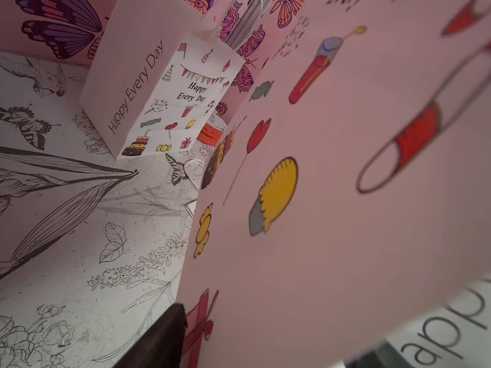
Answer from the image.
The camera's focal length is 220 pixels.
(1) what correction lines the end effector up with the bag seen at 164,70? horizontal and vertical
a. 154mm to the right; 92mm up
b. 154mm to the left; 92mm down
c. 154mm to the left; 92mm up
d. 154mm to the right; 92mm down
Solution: c
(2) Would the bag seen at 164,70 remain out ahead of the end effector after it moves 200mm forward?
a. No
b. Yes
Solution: b
